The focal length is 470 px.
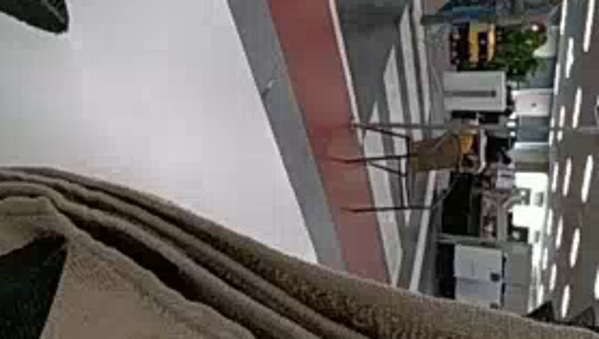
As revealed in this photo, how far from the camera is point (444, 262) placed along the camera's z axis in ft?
27.98

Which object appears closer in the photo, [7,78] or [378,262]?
[7,78]

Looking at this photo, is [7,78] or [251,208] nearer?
[7,78]

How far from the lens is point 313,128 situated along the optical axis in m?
2.88

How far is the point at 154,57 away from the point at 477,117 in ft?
25.95

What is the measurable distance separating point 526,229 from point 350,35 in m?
7.12

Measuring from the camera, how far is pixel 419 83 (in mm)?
6109

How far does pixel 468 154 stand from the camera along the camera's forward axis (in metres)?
8.46

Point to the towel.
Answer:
[393, 320]

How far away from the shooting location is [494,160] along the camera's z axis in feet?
29.94

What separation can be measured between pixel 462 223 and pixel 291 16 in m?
7.33

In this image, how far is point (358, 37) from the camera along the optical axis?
372.5 cm

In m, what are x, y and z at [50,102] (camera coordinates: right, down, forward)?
(-0.137, -0.037, 0.241)

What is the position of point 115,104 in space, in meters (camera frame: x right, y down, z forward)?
(-0.118, -0.041, 0.286)

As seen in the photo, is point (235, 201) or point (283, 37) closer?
point (235, 201)

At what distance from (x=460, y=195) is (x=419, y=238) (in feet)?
8.24

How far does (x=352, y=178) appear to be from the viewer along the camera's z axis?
3697 mm

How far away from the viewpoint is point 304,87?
8.863 ft
